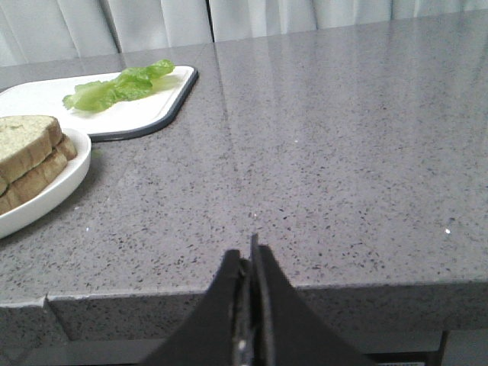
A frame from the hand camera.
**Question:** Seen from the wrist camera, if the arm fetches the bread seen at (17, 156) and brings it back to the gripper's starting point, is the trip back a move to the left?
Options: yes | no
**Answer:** no

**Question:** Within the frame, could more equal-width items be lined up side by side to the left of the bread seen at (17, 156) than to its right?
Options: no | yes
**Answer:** no

